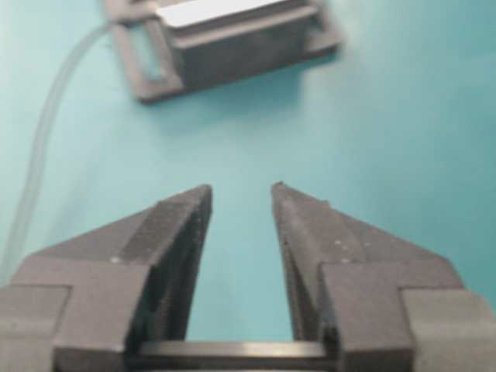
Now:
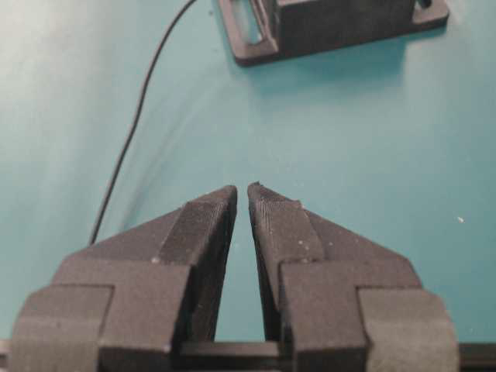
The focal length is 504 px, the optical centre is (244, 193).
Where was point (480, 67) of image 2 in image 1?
[374, 92]
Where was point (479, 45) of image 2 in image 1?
[371, 69]
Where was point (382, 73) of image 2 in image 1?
[284, 102]
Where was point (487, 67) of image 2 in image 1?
[380, 92]
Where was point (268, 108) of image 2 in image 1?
[176, 147]
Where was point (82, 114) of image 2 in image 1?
out of view
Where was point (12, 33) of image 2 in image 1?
out of view
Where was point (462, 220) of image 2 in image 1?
hidden
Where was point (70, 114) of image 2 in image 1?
out of view
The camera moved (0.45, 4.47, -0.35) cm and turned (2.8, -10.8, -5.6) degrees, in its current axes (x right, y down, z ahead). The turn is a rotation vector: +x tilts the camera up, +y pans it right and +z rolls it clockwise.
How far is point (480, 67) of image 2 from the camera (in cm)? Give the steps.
Match in image 1: (374, 92)
Lens distortion: small
Corrected for the turn = (374, 92) rotated by (-2.8, 10.8, 5.6) degrees = (489, 130)
Shift in y = 130 − 67 = 63 px
Pixels from centre = 130 − 193 = -63 px
Depth = (focal length × move down − pixels from centre × move ahead) / shift = (504 × 4.47 − (-63) × (-0.35)) / 63 = (2252.88 − 22.05) / 63 = 2230.83 / 63 = 35.4 cm
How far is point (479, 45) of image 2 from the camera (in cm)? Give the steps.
Match in image 1: (371, 69)
Lens distortion: small
Corrected for the turn = (371, 69) rotated by (-2.8, 10.8, 5.6) degrees = (488, 106)
Shift in y = 106 − 45 = 61 px
Pixels from centre = 106 − 193 = -87 px
Depth = (focal length × move down − pixels from centre × move ahead) / shift = (504 × 4.47 − (-87) × (-0.35)) / 61 = (2252.88 − 30.45) / 61 = 2222.43 / 61 = 36.4 cm
